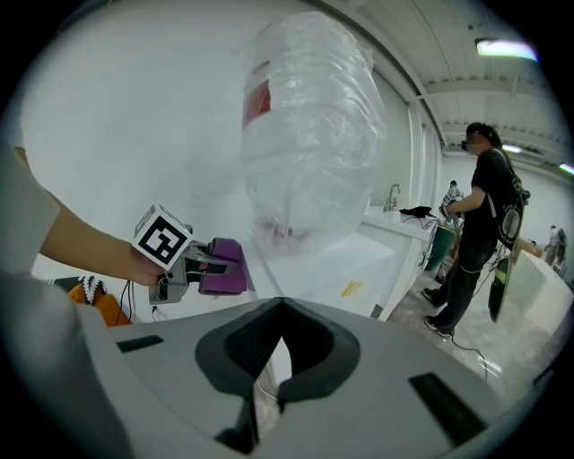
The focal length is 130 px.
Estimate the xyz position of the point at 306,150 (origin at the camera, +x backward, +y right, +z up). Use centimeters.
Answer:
(-15.1, 2.5, 9.8)

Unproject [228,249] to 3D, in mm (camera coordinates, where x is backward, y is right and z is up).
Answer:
(-262, -118, -40)

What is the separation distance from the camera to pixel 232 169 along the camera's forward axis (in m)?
0.53

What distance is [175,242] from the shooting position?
0.526ft

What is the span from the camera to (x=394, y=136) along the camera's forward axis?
3.828 ft

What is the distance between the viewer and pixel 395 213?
1.07 metres

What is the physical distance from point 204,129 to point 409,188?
2.54 meters

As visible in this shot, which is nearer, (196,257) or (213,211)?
(196,257)

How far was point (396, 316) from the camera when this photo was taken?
32.91 inches

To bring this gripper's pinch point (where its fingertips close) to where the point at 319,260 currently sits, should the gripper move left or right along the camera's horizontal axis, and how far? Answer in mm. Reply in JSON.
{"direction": "right", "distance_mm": 61}

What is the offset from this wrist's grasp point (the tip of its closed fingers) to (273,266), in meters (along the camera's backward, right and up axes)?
(-0.094, -0.013, -0.003)

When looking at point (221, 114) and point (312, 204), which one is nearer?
point (312, 204)

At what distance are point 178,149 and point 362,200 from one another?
2.174ft

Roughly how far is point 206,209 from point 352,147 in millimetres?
574

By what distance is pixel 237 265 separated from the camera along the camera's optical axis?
0.27m

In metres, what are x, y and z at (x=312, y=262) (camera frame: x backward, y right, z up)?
(-0.207, 0.042, -0.051)

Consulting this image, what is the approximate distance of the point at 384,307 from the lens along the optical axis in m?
0.74

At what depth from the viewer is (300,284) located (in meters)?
0.16

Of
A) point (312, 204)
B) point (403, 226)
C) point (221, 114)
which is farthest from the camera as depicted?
point (403, 226)

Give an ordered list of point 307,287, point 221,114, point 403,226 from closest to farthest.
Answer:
1. point 307,287
2. point 221,114
3. point 403,226

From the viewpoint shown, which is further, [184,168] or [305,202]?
[184,168]

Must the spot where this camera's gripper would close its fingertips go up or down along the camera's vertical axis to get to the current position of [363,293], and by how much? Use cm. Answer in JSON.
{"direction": "down", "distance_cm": 6.7}

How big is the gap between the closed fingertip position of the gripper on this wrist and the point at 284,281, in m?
0.07

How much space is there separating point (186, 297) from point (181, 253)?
623 mm

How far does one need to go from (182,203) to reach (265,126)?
514mm

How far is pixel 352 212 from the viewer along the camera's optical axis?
0.668 feet
